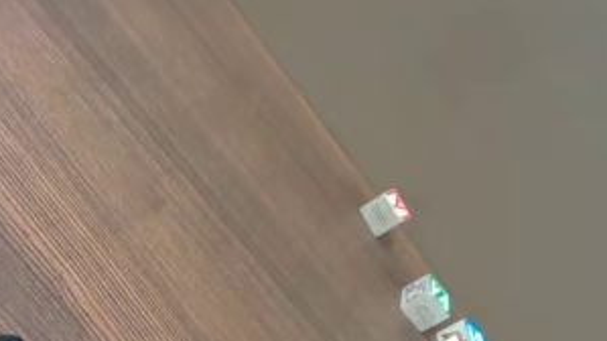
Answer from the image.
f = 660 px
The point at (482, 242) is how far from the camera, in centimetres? Approximately 63.6 centimetres
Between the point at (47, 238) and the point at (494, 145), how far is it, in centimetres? Approximately 42.1 centimetres
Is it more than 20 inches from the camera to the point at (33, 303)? No
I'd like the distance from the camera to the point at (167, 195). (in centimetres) Approximately 38.9 centimetres
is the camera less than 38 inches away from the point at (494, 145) Yes
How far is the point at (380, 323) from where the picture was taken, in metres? Approximately 0.506 metres
